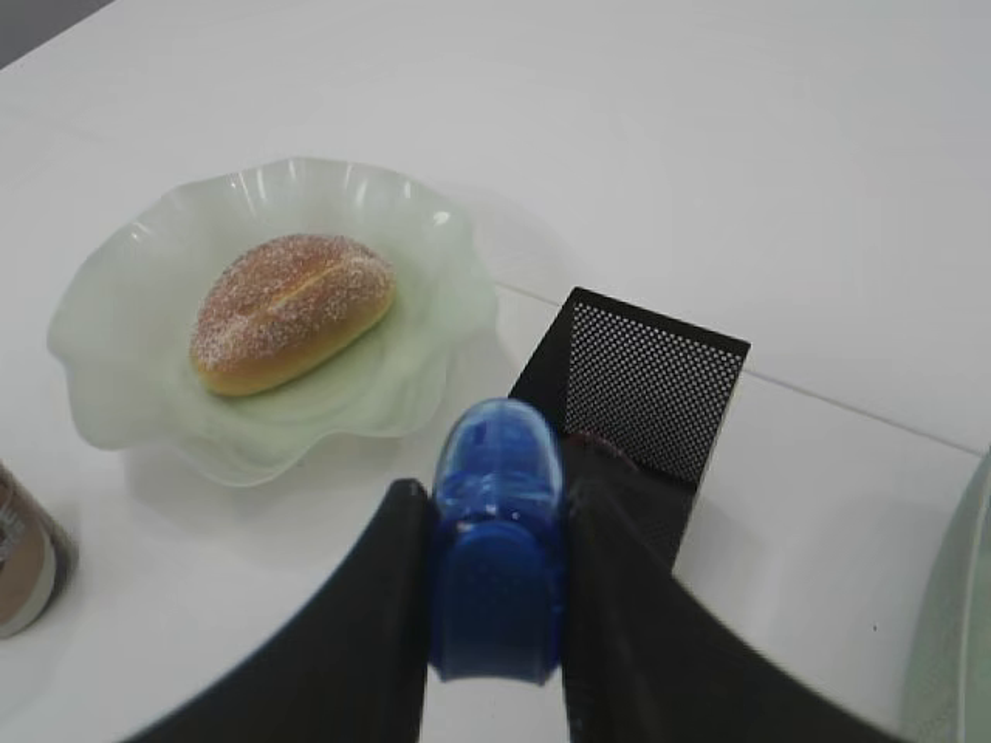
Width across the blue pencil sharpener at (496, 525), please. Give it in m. 0.017 meters
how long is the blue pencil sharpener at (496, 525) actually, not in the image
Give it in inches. 1.7 inches
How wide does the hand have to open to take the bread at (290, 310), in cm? 6.8 centimeters
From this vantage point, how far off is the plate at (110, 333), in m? 0.395 meters
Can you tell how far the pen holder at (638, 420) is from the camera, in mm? 340 millimeters
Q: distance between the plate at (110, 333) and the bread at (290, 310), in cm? 10.0 centimeters
